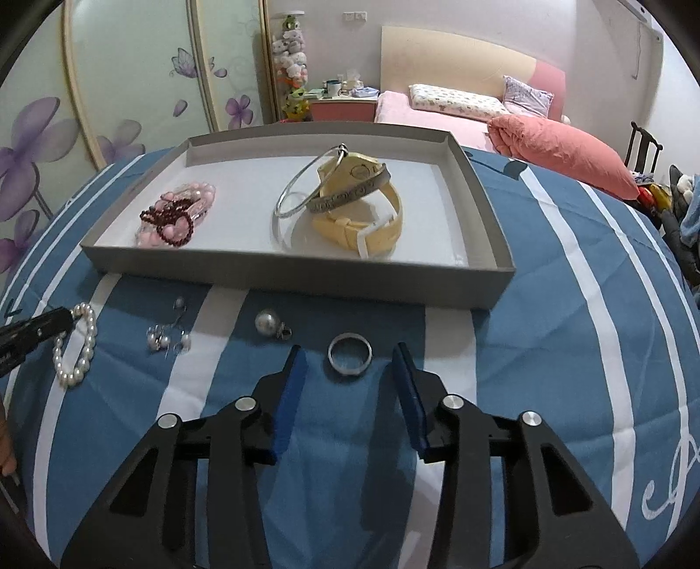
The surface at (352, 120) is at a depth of 63.2 inches.
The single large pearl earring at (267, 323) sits 5.2 inches from the camera.
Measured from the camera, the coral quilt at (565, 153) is 27.7 inches away.
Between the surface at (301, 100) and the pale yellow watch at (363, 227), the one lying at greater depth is the surface at (301, 100).
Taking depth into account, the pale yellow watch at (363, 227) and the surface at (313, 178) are 4.4 inches apart.
